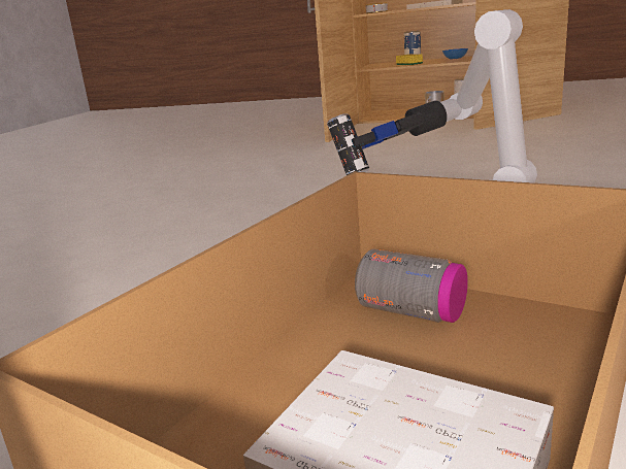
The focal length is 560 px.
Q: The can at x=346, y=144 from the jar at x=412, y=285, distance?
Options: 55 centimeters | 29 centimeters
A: 55 centimeters
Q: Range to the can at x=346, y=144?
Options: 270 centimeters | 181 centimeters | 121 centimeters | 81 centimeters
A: 121 centimeters
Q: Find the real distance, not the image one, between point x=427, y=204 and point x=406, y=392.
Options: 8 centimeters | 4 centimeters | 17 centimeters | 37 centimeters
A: 37 centimeters
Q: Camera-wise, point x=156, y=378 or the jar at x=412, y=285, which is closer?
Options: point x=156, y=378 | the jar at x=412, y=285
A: point x=156, y=378
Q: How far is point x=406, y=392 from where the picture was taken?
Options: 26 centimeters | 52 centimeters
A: 52 centimeters
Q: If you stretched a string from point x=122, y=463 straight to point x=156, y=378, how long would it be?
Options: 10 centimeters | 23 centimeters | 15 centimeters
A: 23 centimeters
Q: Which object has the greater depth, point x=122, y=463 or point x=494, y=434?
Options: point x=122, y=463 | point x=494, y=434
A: point x=494, y=434
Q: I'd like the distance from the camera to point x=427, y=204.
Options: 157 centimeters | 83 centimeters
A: 83 centimeters
